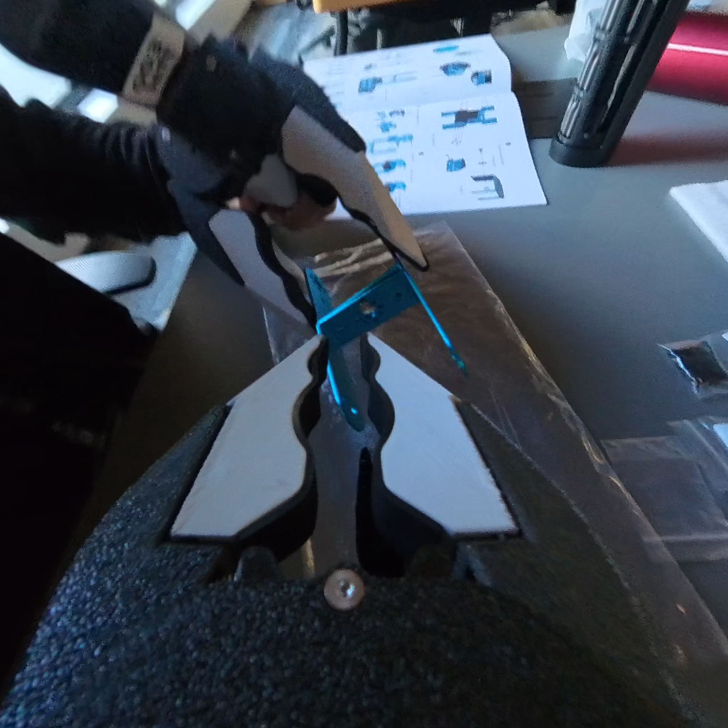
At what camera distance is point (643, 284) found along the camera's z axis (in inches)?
10.14

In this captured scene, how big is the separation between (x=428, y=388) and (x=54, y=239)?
43.3 centimetres

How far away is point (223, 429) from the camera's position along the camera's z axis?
0.275 ft

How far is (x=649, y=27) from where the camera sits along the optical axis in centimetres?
26.0

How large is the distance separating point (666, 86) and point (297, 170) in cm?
44.8

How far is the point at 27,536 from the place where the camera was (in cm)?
19.4

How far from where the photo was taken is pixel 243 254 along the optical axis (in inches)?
7.55

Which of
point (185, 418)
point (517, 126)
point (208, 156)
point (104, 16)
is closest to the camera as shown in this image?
point (104, 16)

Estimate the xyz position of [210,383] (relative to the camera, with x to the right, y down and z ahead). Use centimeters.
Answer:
(-11.7, 1.5, 24.9)

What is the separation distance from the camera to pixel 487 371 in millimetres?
232

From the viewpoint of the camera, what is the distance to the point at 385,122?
1.365ft

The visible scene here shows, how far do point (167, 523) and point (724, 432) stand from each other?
0.26 m

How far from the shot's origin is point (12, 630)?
0.18 meters

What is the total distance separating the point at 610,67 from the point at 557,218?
0.372ft

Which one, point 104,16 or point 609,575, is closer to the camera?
point 609,575

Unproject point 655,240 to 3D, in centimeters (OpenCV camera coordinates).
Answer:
(22.5, -9.5, 27.8)

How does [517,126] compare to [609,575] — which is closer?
[609,575]

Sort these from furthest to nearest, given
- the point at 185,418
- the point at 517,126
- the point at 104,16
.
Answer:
the point at 517,126
the point at 185,418
the point at 104,16

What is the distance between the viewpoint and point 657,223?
289 millimetres

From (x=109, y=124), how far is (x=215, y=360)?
21.6 cm

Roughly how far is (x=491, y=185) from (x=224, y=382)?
0.30m

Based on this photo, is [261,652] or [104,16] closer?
[261,652]

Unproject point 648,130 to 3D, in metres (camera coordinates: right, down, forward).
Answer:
(0.280, -0.230, 0.359)
